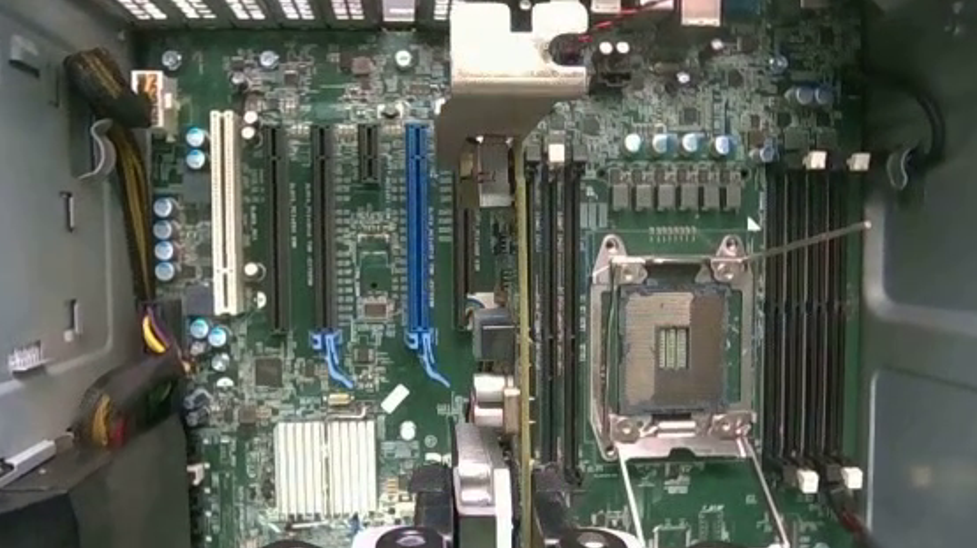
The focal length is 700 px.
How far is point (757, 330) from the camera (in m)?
0.319
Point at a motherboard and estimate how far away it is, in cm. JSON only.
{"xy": [339, 272], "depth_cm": 30.7}
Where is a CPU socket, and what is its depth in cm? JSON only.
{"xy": [669, 316], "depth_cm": 31.5}
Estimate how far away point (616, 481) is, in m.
0.318
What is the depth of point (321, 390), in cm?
30.8
